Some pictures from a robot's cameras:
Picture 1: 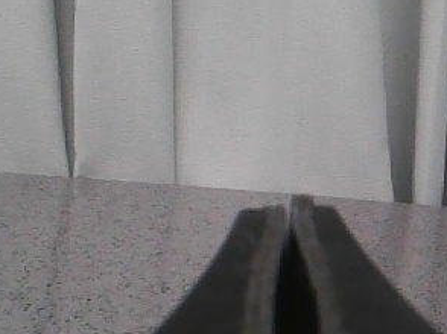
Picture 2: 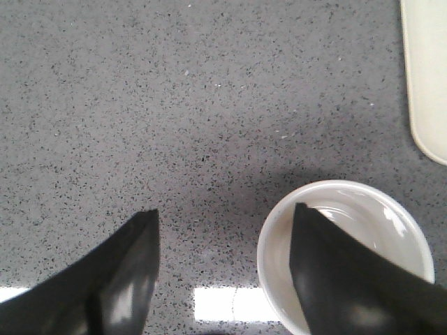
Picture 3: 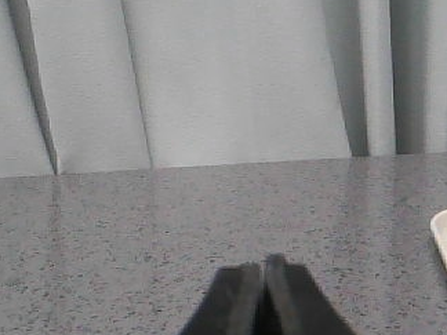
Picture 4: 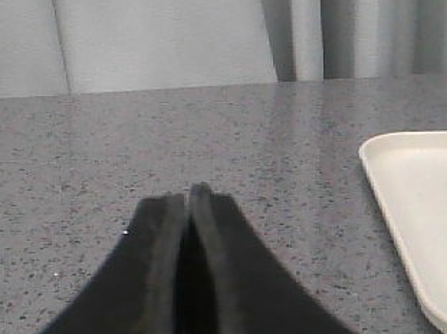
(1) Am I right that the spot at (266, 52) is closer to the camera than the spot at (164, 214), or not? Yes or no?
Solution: no
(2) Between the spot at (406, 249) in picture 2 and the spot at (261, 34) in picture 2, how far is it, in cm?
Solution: 22.7 centimetres
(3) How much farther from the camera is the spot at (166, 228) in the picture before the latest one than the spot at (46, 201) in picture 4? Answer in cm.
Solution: 7.1 centimetres
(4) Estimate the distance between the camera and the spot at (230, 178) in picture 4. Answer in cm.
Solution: 44.2 centimetres
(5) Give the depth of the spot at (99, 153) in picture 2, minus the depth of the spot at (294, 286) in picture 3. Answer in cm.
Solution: 22.6 centimetres
